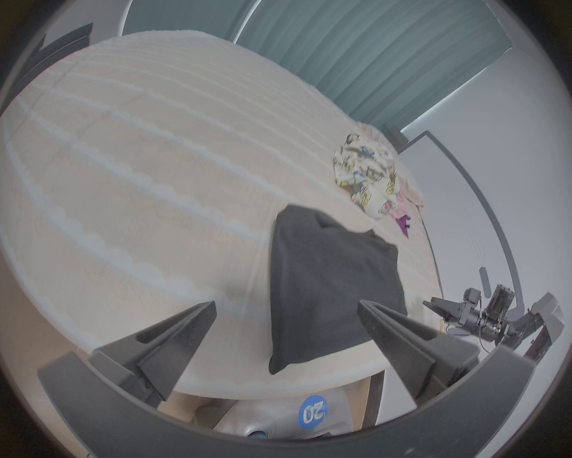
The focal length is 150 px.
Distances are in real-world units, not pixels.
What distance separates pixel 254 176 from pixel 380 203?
0.302 metres

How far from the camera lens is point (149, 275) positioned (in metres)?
0.098

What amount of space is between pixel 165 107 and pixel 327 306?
357 millimetres

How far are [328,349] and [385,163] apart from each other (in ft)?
1.587

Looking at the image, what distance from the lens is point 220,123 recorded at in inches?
8.26

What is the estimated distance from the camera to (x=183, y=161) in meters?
0.153

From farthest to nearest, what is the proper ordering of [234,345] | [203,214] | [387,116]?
[387,116], [203,214], [234,345]

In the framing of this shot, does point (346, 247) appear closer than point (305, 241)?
No

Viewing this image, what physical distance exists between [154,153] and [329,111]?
2.748 ft

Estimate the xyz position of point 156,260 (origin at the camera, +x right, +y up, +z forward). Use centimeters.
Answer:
(-10.9, -2.6, 10.5)

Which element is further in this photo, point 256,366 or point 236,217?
point 236,217

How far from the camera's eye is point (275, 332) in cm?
12.4

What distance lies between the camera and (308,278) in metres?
0.155

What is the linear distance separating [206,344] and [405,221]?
2.311 feet

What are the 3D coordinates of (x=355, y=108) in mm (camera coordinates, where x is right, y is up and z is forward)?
(680, 1181, 1189)

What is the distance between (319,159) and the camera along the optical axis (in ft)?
1.087

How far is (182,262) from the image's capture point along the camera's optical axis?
0.387 ft

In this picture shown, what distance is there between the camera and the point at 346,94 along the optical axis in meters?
1.086

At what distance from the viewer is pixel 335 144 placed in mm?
444

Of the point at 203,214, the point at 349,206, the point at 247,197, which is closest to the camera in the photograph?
the point at 203,214

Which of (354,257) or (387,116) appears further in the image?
(387,116)

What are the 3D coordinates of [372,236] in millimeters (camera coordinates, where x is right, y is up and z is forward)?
(175, -15, 285)

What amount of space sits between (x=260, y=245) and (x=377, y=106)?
180.8 cm
